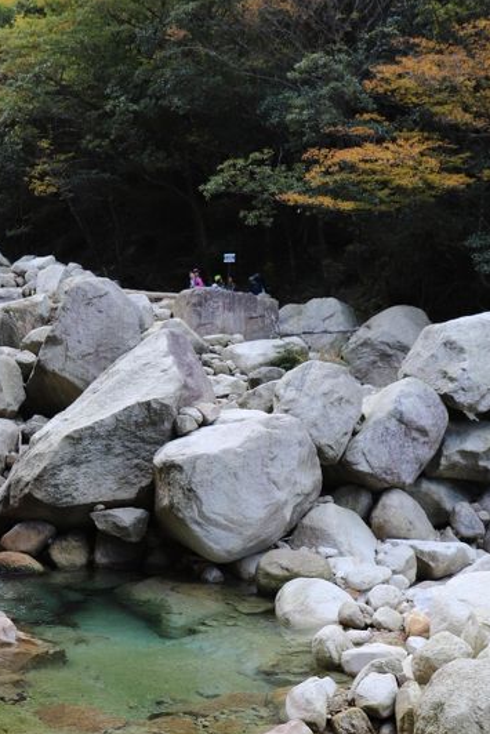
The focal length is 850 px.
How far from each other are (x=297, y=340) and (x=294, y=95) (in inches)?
240

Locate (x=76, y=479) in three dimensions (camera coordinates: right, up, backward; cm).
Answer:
(-215, -144, -1067)

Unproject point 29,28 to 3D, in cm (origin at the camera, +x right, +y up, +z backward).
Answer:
(-628, 985, -2462)

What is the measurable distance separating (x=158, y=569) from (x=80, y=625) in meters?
2.04

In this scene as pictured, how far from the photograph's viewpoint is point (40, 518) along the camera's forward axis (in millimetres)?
11093

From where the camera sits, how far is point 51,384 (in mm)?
13308

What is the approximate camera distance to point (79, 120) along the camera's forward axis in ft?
84.1

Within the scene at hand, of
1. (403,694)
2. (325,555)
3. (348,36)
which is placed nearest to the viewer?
(403,694)

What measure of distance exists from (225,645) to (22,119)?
71.8 ft

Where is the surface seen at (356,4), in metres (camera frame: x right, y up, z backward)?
(2.48, 8.13, -19.63)

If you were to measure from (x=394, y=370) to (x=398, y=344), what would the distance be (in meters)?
0.53

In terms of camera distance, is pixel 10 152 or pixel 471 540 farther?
pixel 10 152

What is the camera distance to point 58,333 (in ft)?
43.3

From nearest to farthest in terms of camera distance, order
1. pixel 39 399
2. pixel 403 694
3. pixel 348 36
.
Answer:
pixel 403 694
pixel 39 399
pixel 348 36

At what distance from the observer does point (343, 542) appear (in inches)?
423

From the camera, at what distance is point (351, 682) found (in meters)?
7.46

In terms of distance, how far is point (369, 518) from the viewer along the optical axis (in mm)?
11582

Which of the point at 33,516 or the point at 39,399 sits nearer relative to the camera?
the point at 33,516

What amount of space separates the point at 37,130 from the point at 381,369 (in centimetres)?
1576

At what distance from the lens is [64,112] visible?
993 inches

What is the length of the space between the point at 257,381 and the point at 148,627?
6048mm

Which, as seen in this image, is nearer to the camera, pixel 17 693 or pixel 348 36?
pixel 17 693

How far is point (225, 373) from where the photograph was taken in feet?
48.3
